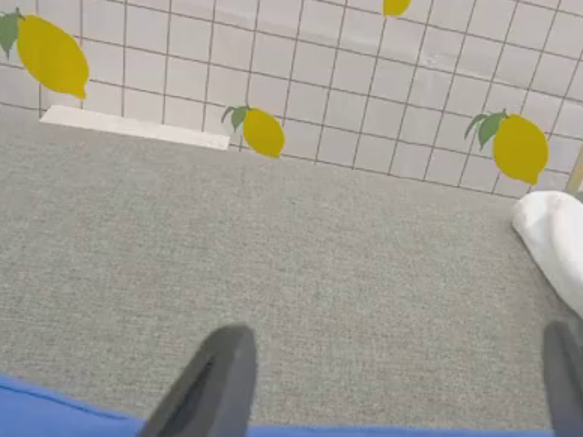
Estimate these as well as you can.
Farther one, pixel [238, 242] or pixel [107, 96]? Answer in a sentence.
Answer:
Of the two, pixel [238, 242] and pixel [107, 96], the farther is pixel [107, 96].
From where the camera is, is pixel [523, 436] the more distant one compared to pixel [510, 355]? Reply YES or NO.
Answer:
NO
If you measured straight from pixel [23, 316] to pixel [505, 33] with a ruler, what would you get? Answer in a sentence.
Answer:
The real-world distance between pixel [23, 316] and pixel [505, 33] is approximately 0.760 metres.
please estimate depth for pixel [272, 304]
Answer in a sentence.
Answer:
Pixel [272, 304] sits 0.317 metres from the camera.
What's the length of the vector from pixel [510, 355] to pixel [238, 242]? Answer in a sentence.
Answer:
The real-world distance between pixel [510, 355] and pixel [238, 242] is approximately 0.137 metres.
